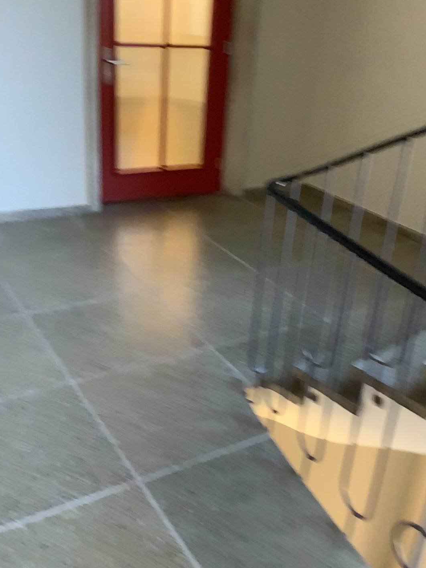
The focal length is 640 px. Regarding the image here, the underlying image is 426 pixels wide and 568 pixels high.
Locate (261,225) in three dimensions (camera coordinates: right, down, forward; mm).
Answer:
(355, -427, 4685)

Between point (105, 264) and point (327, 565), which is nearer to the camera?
point (327, 565)

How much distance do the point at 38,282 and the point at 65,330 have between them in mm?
582

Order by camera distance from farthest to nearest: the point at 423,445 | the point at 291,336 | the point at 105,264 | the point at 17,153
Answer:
the point at 17,153
the point at 105,264
the point at 291,336
the point at 423,445

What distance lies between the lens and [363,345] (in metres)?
3.07

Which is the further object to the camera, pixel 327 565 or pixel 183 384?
pixel 183 384

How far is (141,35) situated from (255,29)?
86cm

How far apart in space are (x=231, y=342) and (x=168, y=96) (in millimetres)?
2357

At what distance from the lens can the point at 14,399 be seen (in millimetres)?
2596

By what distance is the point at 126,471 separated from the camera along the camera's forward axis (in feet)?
7.39

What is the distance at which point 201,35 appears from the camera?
15.3 ft

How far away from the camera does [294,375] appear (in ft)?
8.77

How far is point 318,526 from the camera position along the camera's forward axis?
207cm

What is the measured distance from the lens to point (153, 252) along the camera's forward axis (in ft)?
13.5

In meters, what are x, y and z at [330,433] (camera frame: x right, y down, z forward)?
(0.39, 0.49, 2.07)

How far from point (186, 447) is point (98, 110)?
110 inches

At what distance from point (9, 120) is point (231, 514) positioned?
3.00 metres

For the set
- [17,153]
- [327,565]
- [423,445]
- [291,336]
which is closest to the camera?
[327,565]

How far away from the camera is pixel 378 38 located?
15.3 ft

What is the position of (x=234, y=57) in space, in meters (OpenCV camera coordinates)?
(0.16, -1.69, 4.83)

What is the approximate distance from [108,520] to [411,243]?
3.29 meters

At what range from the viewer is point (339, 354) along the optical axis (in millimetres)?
3026

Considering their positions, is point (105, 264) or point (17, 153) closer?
point (105, 264)
